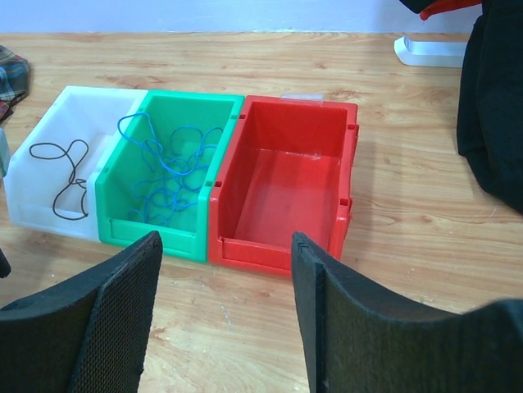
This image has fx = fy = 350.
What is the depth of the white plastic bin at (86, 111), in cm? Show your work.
True size ≈ 18.6 cm
Edges: (44, 231), (91, 87)
Apparent size = √((91 - 44)² + (231 - 87)²) = 151 px
Distance = focal length · true size / apparent size = 350 · 18.6 / 151 = 43.1 cm
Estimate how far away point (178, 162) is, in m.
0.45
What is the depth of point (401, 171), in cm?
39.9
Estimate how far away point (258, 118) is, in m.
0.40
